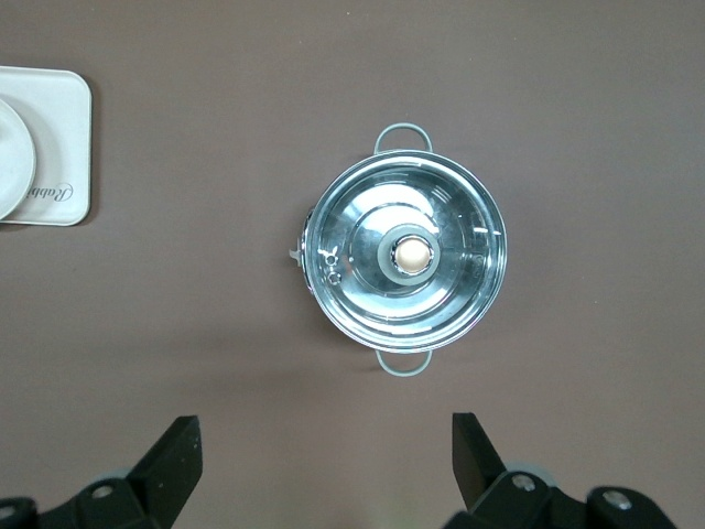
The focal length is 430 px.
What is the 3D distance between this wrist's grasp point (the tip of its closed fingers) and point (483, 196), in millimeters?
399

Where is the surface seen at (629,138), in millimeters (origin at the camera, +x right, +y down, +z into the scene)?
(412, -192, 634)

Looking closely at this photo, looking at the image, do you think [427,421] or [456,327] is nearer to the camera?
[456,327]

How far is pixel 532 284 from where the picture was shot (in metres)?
0.645

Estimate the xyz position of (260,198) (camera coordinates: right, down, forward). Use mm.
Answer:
(-139, -99, 628)

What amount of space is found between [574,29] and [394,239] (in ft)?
1.496

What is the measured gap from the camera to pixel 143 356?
0.638 metres

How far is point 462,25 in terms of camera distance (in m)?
0.620

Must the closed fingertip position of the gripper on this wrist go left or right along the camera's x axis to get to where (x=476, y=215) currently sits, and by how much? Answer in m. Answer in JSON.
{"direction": "right", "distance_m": 0.157}

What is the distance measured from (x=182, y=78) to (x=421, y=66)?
13.75 inches

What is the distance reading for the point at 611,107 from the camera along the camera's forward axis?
2.069 ft

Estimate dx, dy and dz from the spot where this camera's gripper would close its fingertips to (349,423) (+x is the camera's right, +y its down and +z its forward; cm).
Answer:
(0.2, 18.1, 48.7)

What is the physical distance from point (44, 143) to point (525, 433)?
0.841 m

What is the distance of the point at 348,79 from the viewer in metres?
0.621

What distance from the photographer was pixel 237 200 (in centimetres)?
62.8

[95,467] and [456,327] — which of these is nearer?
[456,327]

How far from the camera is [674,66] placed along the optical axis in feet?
2.062

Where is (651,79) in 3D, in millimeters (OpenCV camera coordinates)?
(442, -278, 629)

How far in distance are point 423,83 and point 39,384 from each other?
0.729 metres

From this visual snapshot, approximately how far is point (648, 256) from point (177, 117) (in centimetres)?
73.6

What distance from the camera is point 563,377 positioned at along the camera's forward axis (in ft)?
2.145

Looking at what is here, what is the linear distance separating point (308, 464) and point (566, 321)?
452 mm

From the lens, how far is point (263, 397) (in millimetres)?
646

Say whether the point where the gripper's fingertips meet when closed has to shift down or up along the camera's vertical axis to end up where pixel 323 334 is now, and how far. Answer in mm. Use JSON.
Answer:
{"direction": "down", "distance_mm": 43}
